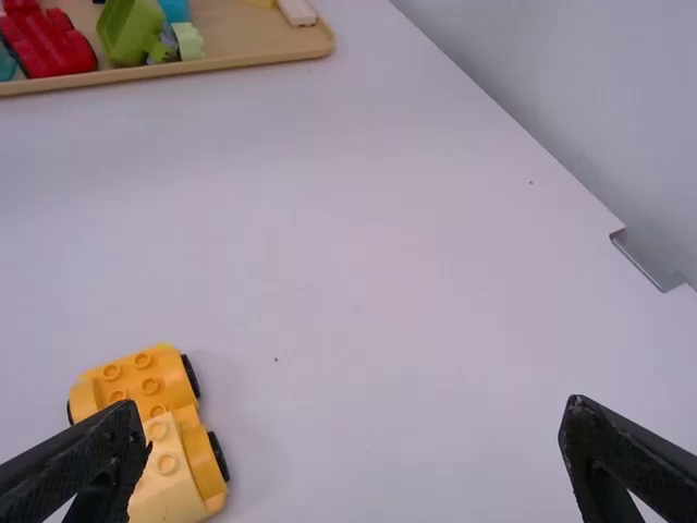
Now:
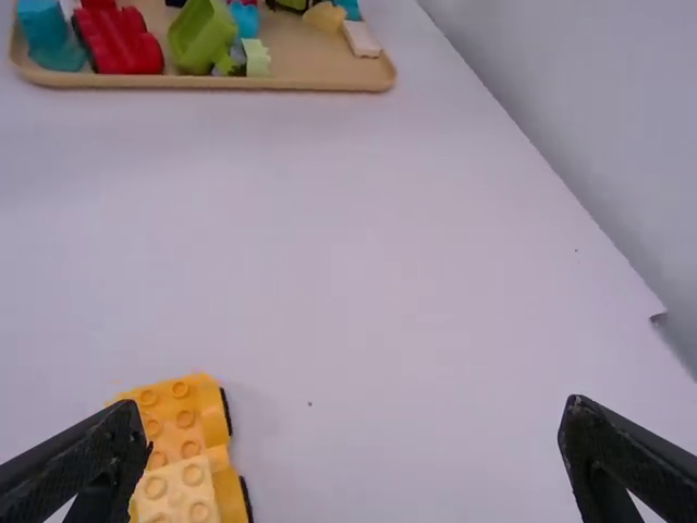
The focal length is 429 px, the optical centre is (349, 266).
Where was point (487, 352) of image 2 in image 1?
[446, 289]
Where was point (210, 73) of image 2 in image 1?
[145, 63]
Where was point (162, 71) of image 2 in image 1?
[96, 67]
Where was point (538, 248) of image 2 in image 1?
[492, 186]
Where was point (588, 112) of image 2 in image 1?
[527, 45]
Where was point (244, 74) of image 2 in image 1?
[179, 59]
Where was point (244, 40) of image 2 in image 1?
[174, 25]
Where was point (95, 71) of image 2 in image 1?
[27, 76]
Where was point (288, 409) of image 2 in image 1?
[254, 367]
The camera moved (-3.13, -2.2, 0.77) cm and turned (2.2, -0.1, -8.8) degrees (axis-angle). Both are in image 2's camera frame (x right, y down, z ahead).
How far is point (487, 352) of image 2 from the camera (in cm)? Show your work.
Same point in image 1: (446, 289)
Lens distortion: small
Corrected for the turn = (446, 289) rotated by (-2.2, 0.1, 8.8) degrees = (441, 320)
Disparity in x = 441 - 487 = -46 px
Pixels from centre = 441 - 349 = 92 px
Depth = (focal length · move right - pixels from centre · move ahead) / disparity = (429 · (-3.13) - 92 · 0.77) / (-46) = (-1342.77 - 70.84) / (-46) = -1413.61 / (-46) = 30.7 cm
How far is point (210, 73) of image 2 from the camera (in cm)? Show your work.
Same point in image 1: (145, 63)
Lens distortion: small
Corrected for the turn = (145, 63) rotated by (-2.2, 0.1, 8.8) degrees = (181, 55)
Disparity in x = 181 - 210 = -29 px
Pixels from centre = 181 - 349 = -168 px
Depth = (focal length · move right - pixels from centre · move ahead) / disparity = (429 · (-3.13) - (-168) · 0.77) / (-29) = (-1342.77 - (-129.36)) / (-29) = -1213.41 / (-29) = 41.8 cm
